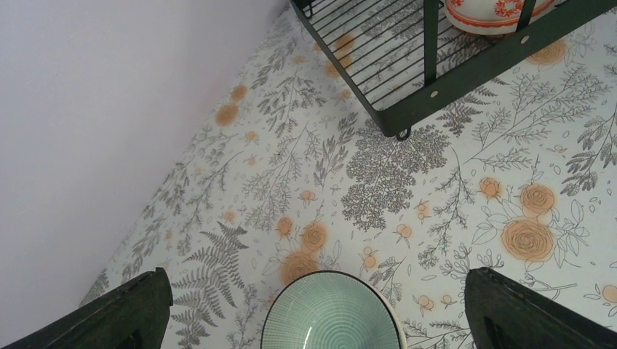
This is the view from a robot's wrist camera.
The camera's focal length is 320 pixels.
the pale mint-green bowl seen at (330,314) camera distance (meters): 0.28
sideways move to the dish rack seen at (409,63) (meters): 0.12 to the right
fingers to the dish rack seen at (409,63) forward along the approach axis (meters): 0.35
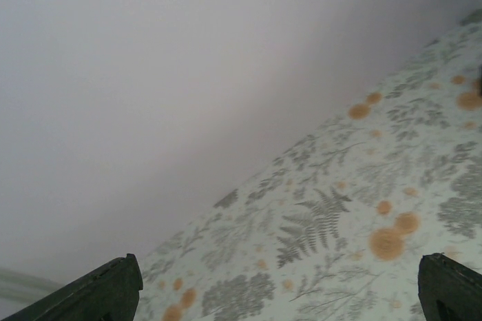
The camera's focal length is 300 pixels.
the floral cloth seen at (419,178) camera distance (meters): 0.44
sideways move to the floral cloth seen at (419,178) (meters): 0.22 to the right
